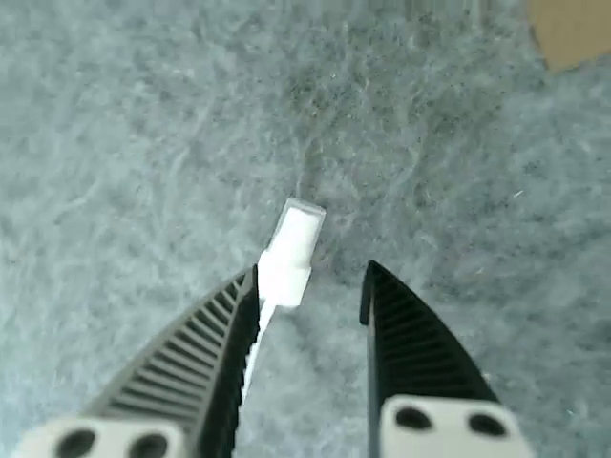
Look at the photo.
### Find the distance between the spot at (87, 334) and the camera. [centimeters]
roughly 22cm

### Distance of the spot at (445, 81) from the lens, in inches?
roughly 7in

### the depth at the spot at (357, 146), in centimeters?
roughly 19cm

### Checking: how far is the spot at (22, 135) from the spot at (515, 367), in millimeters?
roughly 254mm

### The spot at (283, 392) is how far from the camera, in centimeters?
roughly 20cm

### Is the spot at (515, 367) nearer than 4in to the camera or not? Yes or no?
no

